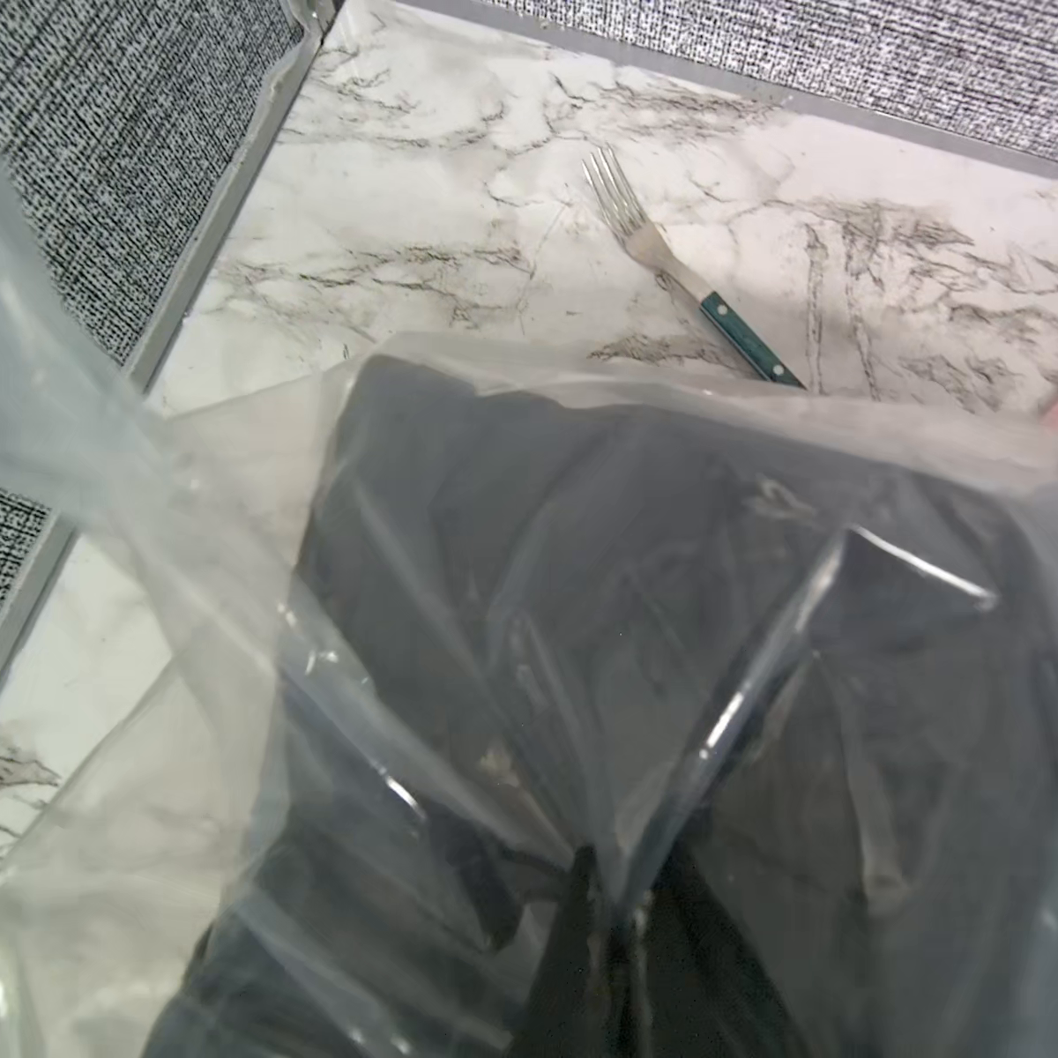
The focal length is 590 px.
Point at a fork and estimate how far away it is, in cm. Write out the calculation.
Position in the image: (618, 204)
Endpoints: (586, 161), (763, 378)
Apparent size = √((763 − 586)² + (378 − 161)²) = 280 px
Real size ≈ 16.8 cm
Depth = focal length × real size / apparent size = 590 × 16.8 / 280 = 35.4 cm
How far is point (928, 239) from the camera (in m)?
0.363
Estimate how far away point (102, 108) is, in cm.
31.1
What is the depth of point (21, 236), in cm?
28.7
